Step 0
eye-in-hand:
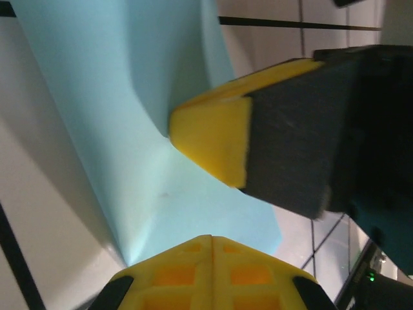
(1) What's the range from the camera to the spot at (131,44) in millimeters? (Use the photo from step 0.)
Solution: 97
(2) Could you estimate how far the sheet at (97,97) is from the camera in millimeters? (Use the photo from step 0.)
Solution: 90
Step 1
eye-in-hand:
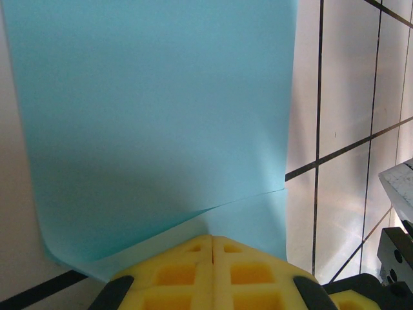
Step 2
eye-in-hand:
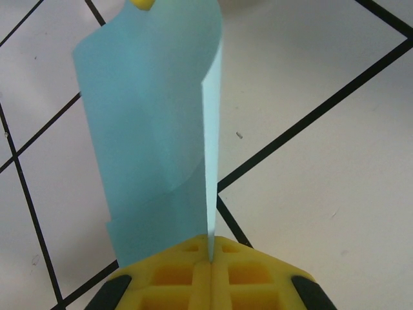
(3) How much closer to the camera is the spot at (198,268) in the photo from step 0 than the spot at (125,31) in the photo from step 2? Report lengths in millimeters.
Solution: 84
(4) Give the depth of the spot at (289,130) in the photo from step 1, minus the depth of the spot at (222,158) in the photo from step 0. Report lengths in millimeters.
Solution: 33
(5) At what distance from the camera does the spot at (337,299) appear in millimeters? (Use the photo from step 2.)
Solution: 89
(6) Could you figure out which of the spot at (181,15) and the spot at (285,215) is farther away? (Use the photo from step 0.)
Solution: spot at (285,215)
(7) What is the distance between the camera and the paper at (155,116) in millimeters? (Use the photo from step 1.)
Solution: 74
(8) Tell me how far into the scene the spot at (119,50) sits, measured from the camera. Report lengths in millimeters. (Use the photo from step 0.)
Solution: 94
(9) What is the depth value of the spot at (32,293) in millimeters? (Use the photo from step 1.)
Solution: 58
